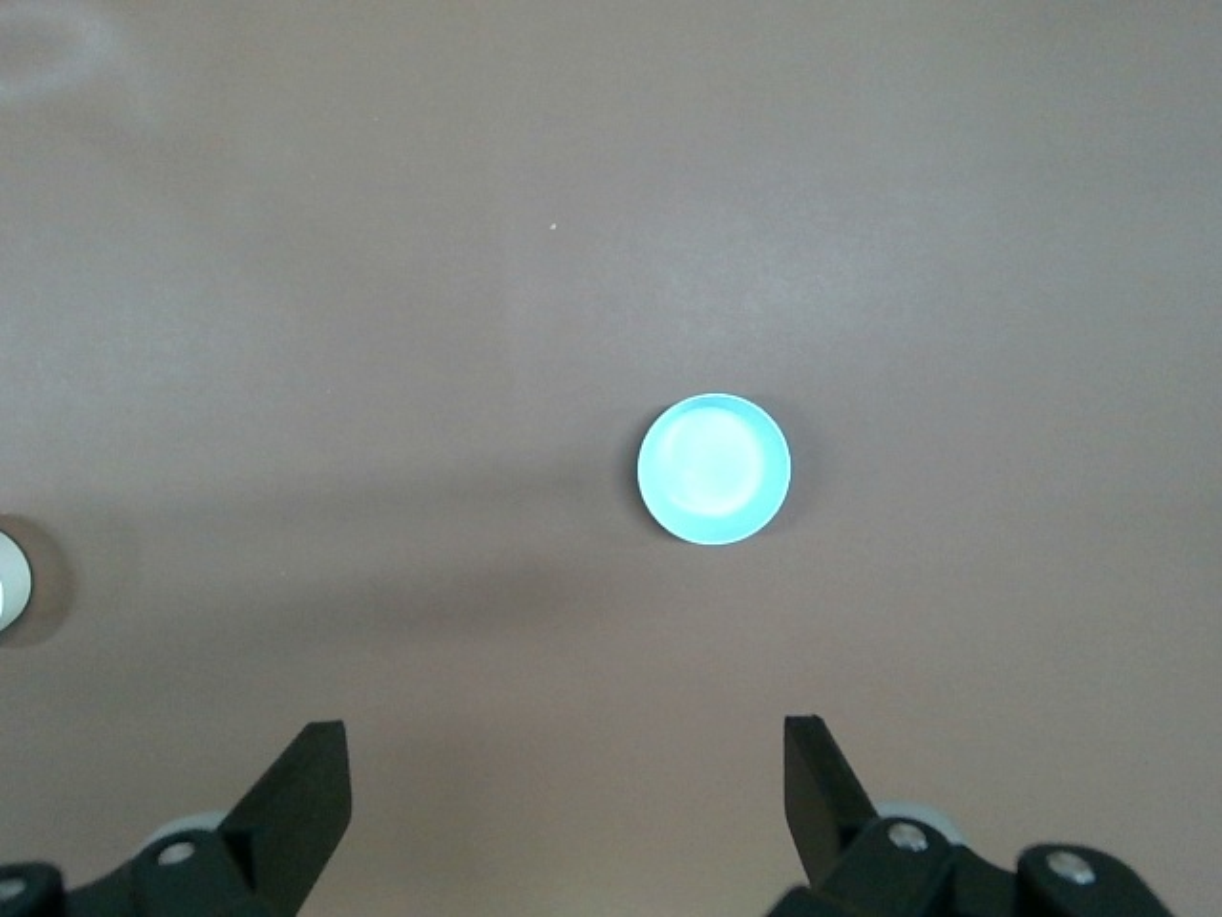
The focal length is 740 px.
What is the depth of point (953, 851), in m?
0.10
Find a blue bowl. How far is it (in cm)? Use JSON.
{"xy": [715, 453], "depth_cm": 60.9}
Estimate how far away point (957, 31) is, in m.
0.57
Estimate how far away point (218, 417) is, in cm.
62.8
